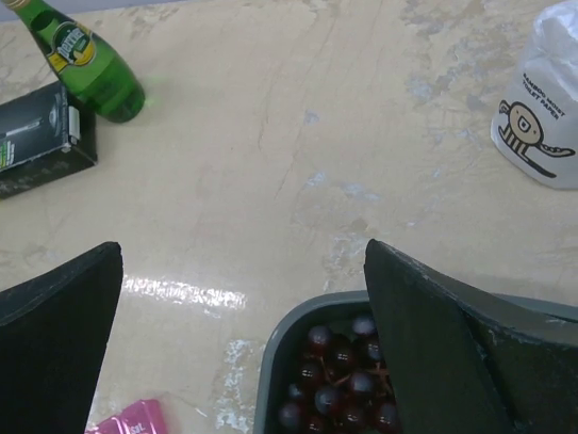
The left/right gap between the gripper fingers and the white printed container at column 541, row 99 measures 204 millimetres right.
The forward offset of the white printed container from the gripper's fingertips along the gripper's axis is 153 millimetres.
